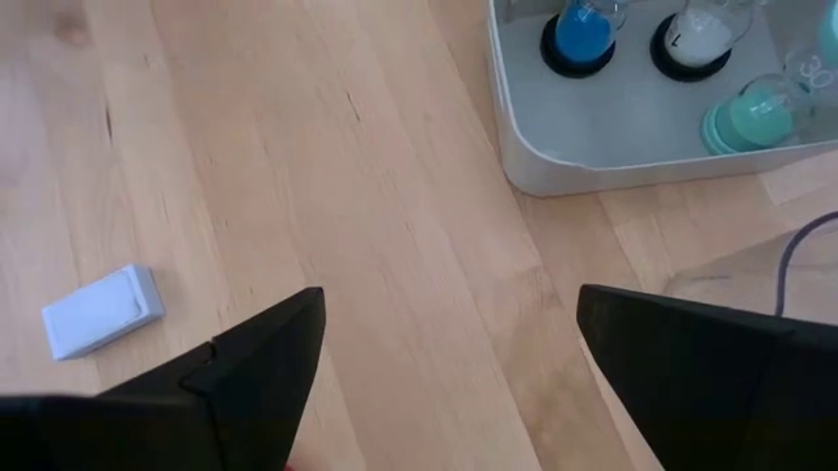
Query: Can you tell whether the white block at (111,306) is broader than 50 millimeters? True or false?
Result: False.
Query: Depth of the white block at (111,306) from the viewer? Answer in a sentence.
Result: Looking through the camera, the white block at (111,306) is about 255 millimeters away.
